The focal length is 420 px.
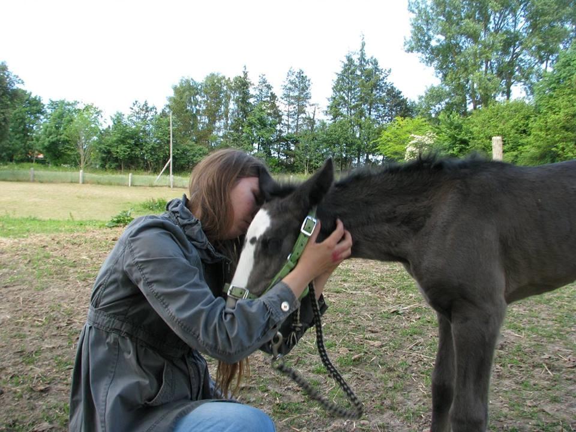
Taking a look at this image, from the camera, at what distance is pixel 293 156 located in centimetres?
2239

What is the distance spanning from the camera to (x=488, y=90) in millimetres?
24938

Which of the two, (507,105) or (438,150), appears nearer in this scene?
(438,150)

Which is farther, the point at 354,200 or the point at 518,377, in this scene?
the point at 518,377

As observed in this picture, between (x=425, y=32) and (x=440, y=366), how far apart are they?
30753mm

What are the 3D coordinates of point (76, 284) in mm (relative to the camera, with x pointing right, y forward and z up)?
(-2544, 5062, -826)

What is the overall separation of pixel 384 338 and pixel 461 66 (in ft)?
88.9

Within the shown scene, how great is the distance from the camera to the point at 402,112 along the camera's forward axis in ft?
117

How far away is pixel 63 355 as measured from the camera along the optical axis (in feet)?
11.2

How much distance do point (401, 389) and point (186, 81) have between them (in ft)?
157

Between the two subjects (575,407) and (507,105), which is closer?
(575,407)

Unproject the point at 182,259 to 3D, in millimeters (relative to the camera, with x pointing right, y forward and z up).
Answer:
(-378, 1503, -155)

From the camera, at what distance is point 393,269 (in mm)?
6441

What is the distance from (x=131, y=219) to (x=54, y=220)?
239 cm

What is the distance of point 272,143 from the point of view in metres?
25.2

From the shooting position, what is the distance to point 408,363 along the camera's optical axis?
3414mm

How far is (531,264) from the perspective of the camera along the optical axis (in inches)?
94.7

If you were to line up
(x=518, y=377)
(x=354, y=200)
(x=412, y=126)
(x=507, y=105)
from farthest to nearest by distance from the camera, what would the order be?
(x=412, y=126), (x=507, y=105), (x=518, y=377), (x=354, y=200)

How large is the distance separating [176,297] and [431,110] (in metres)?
28.9

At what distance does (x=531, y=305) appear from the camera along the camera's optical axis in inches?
188

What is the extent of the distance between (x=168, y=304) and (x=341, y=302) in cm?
357

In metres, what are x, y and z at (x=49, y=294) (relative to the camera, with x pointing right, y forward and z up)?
(-2.67, 4.71, -0.88)

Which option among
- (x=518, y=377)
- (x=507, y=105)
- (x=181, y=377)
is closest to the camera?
(x=181, y=377)
